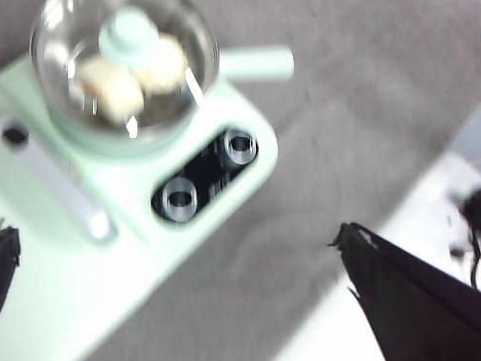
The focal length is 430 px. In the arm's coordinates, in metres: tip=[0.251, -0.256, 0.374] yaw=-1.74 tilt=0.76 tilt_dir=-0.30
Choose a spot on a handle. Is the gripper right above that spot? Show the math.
Handle: at (258, 62)
Where the gripper would land: (145, 290)
Gap right in the image: about 0.099 m
Gap up in the image: about 0.203 m
Image right, in the arm's axes = (cos(yaw), sin(yaw)) = (cos(-1.74), sin(-1.74)) = (-0.168, -0.986)
Image up, in the arm's axes = (-sin(yaw), cos(yaw)) = (0.986, -0.168)
Move = gap right * image right + gap up * image up = 0.099 * (-0.168, -0.986) + 0.203 * (0.986, -0.168) = (0.184, -0.132) m
Target = tip + move = (0.251, -0.256) + (0.184, -0.132) = (0.435, -0.388) m
Distance to move = sqrt(0.184^2 + (-0.132)^2) = 0.226 m
Lined up (within 0.02 m)? 0.226 >= 0.02, so no
